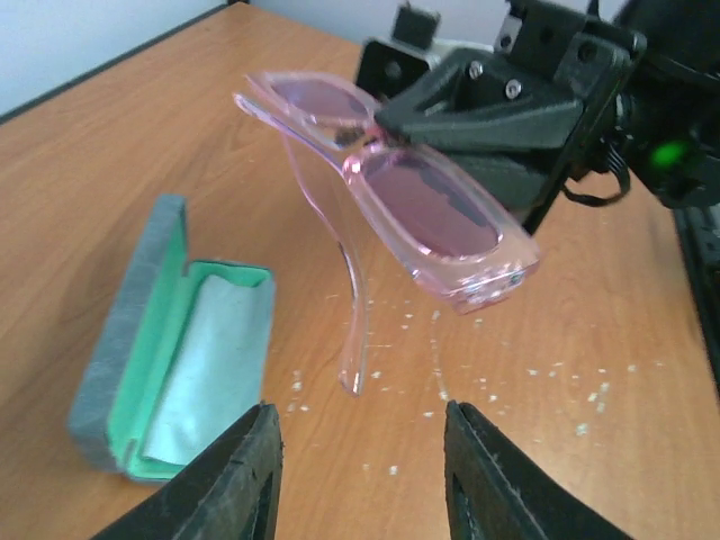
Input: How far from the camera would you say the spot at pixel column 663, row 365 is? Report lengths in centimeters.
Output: 39.4 centimeters
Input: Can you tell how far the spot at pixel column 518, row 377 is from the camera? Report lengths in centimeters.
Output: 35.3 centimeters
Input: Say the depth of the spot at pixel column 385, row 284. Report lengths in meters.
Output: 0.387 meters
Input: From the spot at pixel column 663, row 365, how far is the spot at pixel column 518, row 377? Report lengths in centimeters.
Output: 15.4 centimeters
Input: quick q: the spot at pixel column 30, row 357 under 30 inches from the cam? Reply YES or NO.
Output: YES
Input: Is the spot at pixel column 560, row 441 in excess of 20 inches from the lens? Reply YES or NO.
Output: NO
